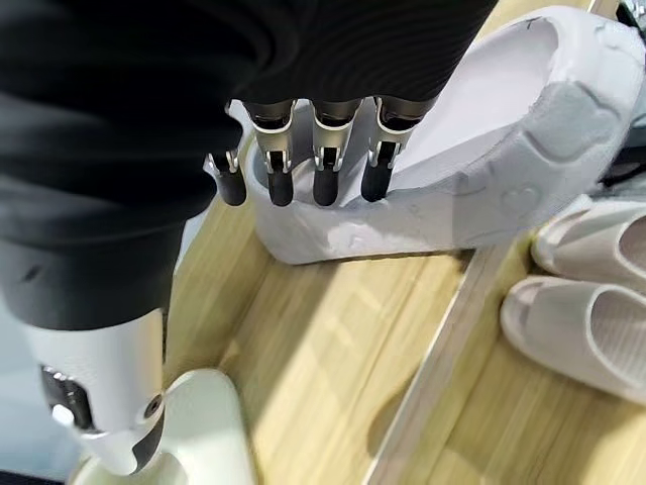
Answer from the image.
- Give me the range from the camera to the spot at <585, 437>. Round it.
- 12 inches
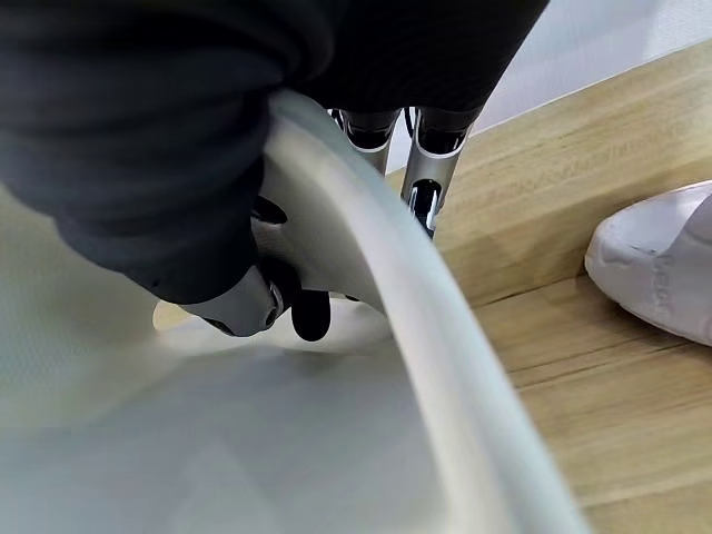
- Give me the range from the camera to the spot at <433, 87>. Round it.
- 3 inches
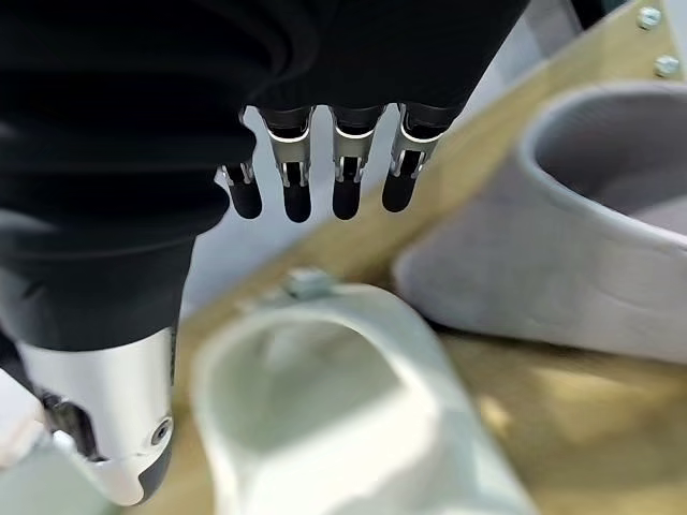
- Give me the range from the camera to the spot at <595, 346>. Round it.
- 6 inches
